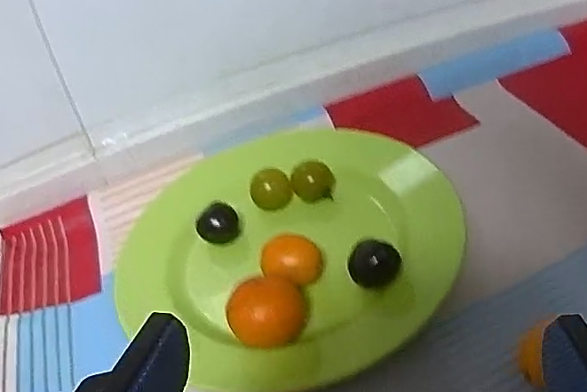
<question>In standard image coordinates, is the x value of the lime green plate located at x=393, y=196 less than half the image width?</question>
<answer>No</answer>
<question>Poking the lime green plate located at x=393, y=196 so it moves toward the image's vertical centre line: left or right side?</question>
<answer>Right</answer>
<question>If you resized a life-size image of the small orange fruit located at x=265, y=309 to match the actual dimensions of the lime green plate located at x=393, y=196, would you be shrinking it?</question>
<answer>No</answer>
